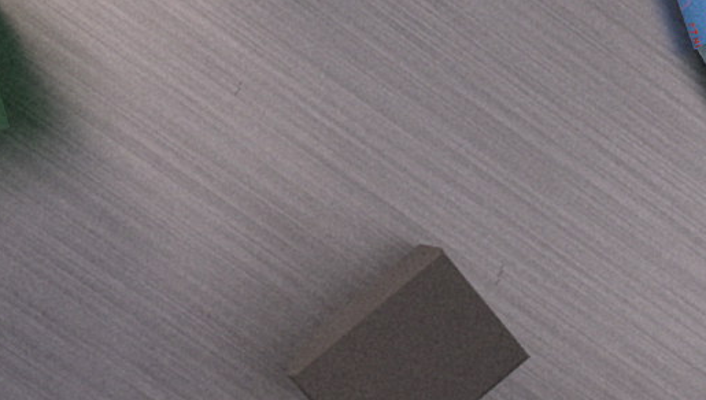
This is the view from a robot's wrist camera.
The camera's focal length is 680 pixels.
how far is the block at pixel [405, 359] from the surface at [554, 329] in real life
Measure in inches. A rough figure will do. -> 2
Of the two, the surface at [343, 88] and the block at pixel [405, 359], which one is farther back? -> surface at [343, 88]
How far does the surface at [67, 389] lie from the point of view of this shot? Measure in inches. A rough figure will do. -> 7
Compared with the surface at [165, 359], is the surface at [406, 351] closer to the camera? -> yes
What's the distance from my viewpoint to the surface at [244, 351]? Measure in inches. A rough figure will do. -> 7
